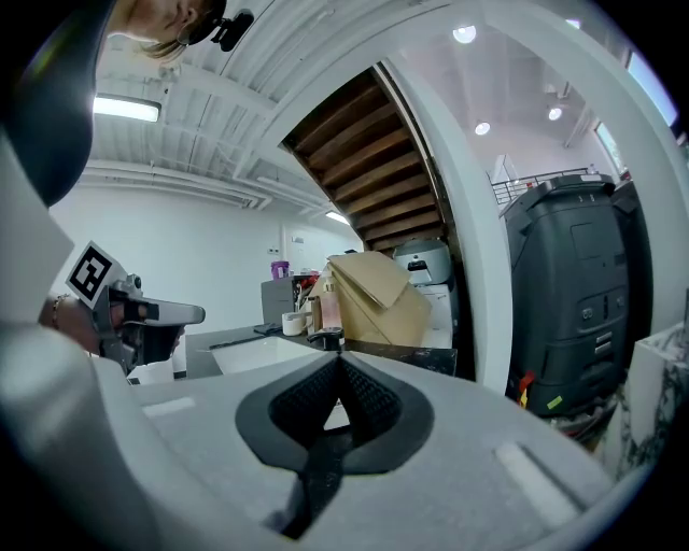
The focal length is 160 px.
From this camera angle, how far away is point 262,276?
2534 mm

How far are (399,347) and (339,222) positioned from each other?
4000 mm

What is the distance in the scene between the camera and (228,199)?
7.081 feet

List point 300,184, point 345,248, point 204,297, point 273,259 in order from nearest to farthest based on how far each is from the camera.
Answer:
point 204,297, point 300,184, point 273,259, point 345,248

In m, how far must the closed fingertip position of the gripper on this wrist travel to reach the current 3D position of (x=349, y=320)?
0.470

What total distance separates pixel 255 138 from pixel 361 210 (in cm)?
154.3

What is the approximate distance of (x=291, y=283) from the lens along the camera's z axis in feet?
3.363

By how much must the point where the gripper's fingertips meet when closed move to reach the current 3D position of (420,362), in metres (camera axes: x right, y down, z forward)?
(0.192, 0.159, 0.229)

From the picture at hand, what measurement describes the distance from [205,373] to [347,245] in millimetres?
4079

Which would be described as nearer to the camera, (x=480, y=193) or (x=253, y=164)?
(x=480, y=193)

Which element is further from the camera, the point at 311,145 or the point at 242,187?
the point at 242,187

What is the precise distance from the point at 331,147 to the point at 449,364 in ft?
6.742

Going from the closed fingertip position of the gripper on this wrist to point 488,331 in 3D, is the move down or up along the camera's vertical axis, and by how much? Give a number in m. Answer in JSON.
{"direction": "down", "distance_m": 0.156}

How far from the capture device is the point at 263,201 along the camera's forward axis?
2.396m

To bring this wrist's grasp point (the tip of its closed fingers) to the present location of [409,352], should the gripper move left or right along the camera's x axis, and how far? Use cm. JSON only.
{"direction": "right", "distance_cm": 19.1}

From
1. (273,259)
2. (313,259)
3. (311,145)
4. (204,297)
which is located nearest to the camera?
(311,145)

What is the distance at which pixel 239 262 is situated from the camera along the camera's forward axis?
2288 mm

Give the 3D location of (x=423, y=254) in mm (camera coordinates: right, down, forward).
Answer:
(696, -156, 1299)

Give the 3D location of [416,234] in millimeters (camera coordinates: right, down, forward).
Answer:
(1095, -574, 2252)

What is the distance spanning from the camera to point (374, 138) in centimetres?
140.3

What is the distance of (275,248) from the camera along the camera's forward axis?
2.776 meters

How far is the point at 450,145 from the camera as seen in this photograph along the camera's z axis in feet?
1.643

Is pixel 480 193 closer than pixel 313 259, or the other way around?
pixel 480 193

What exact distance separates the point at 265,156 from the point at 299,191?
81.3cm

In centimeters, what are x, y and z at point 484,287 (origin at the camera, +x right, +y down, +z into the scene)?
(50.5, 5.3, 46.5)

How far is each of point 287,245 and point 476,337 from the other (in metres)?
3.009

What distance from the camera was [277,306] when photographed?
1.146 metres
